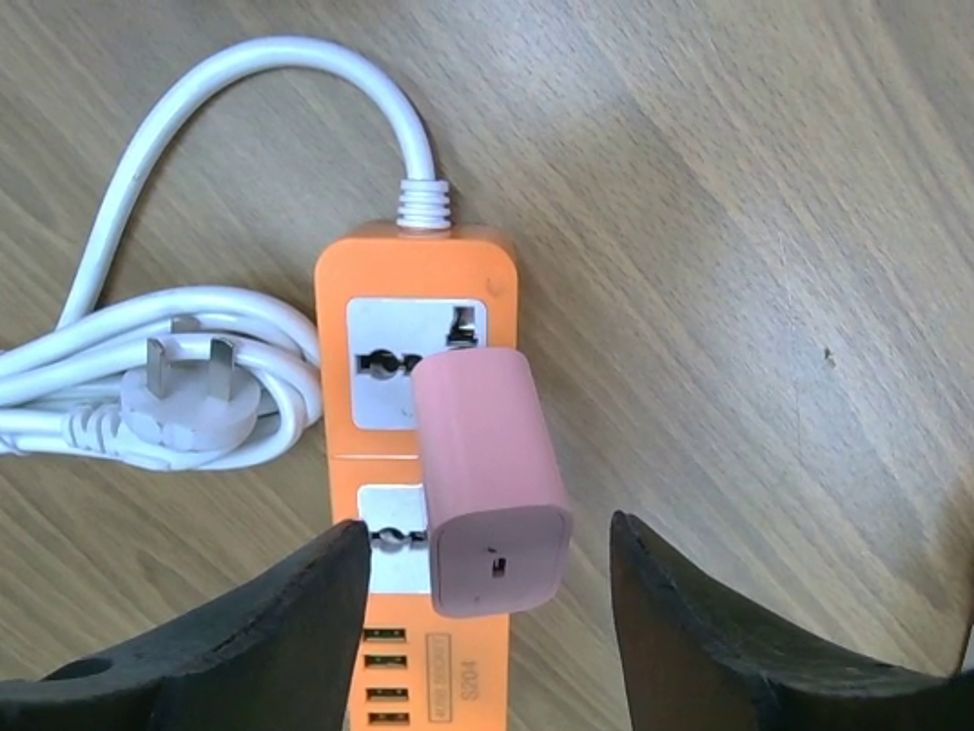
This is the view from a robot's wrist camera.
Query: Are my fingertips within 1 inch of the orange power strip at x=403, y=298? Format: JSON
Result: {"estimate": false}
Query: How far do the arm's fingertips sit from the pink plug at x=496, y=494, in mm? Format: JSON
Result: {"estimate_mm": 15}
